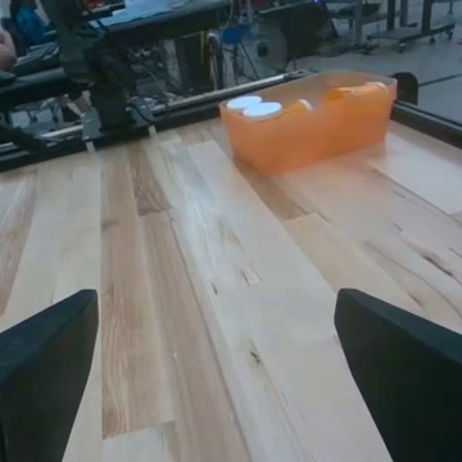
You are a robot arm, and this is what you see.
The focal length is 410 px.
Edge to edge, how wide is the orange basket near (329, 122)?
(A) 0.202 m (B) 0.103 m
A
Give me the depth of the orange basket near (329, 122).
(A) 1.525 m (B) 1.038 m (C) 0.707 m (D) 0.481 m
D
